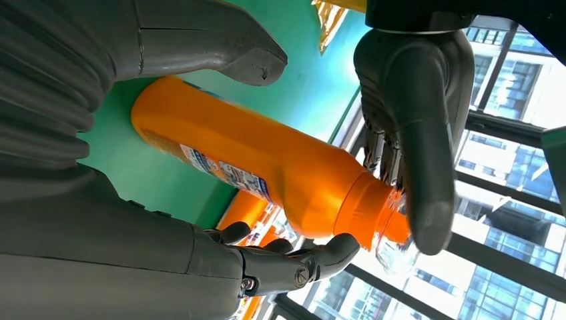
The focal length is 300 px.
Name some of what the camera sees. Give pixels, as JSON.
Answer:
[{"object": "bottle", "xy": [267, 167]}]

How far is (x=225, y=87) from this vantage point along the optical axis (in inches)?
15.46

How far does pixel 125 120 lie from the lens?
0.292 metres

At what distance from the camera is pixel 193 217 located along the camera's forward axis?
1.412ft
